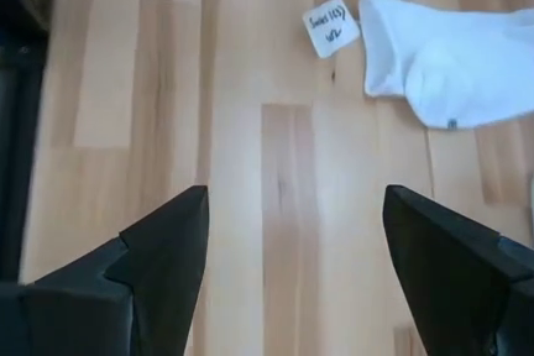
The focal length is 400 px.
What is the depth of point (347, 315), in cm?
26.5
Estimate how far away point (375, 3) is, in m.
0.328
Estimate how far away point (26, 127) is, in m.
0.247
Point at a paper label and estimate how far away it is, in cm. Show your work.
Position in the image: (333, 29)
Opposite edges: (319, 6), (341, 47)
Size in the image = √((341 − 319)² + (47 − 6)²) = 47 px
Actual size ≈ 3.6 cm
Distance from the camera = focal length × actual size ÷ size in the image = 400 × 3.6 ÷ 47 = 30.6 cm
